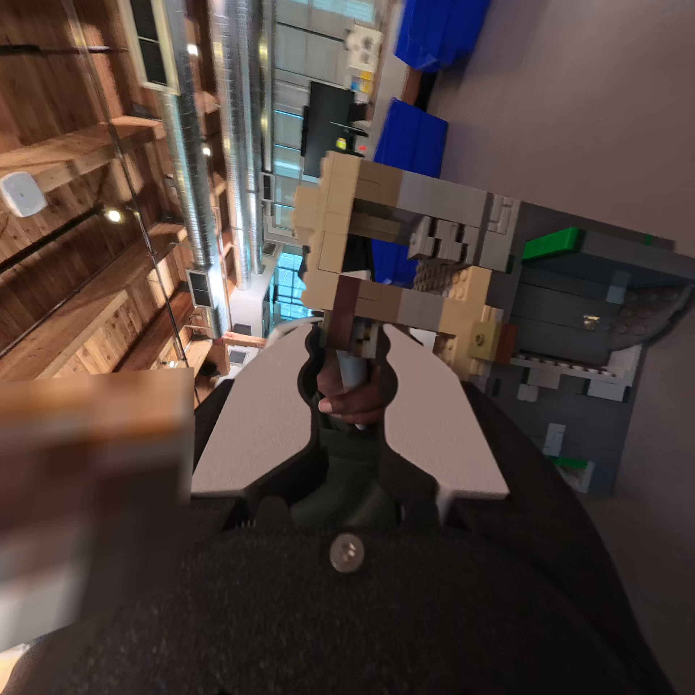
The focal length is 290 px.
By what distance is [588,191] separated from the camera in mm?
191

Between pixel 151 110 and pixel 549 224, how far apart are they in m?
4.987

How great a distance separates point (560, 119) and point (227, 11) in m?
6.188

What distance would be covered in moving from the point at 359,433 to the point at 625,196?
396mm

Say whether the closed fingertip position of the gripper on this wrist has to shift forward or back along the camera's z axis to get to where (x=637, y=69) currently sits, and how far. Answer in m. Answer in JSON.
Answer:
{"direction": "forward", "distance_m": 0.028}

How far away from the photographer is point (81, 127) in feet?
9.375

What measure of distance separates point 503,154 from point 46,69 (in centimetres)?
403.6

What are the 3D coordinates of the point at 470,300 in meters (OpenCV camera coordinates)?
(0.054, -0.021, 0.129)

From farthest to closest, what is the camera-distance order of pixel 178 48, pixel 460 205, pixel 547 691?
pixel 178 48
pixel 460 205
pixel 547 691

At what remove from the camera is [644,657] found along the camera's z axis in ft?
0.137

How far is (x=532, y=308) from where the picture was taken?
139 millimetres

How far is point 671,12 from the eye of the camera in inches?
6.24

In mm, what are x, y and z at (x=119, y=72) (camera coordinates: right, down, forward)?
(-2463, -2967, 3151)

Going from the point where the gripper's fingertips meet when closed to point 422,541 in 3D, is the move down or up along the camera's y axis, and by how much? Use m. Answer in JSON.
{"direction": "down", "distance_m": 0.042}

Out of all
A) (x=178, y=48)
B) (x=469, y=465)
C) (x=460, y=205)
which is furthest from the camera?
(x=178, y=48)

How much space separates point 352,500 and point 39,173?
3.241 meters

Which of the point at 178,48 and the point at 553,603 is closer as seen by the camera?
the point at 553,603

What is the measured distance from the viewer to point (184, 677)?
0.038m

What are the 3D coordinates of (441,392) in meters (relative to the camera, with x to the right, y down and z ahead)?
(0.029, 0.014, 0.089)

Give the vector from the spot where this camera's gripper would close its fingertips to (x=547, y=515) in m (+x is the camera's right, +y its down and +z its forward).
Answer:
(0.040, 0.042, -0.086)

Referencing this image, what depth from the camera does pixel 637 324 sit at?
138 millimetres

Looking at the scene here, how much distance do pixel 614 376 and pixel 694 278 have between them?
0.165 ft

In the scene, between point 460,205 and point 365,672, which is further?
point 460,205

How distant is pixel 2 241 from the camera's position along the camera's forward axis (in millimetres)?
2328

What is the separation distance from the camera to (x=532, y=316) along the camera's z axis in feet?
0.459

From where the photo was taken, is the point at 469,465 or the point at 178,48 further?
the point at 178,48

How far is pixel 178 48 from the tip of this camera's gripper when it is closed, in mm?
4074
